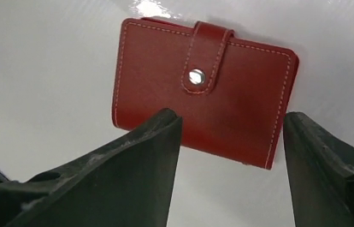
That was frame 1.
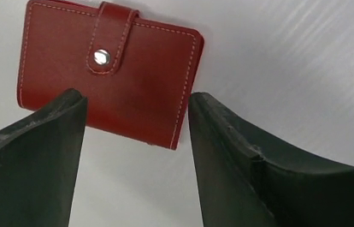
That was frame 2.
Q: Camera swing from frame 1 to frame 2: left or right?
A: right
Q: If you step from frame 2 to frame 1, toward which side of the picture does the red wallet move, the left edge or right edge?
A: right edge
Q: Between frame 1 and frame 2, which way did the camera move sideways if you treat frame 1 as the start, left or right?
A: right
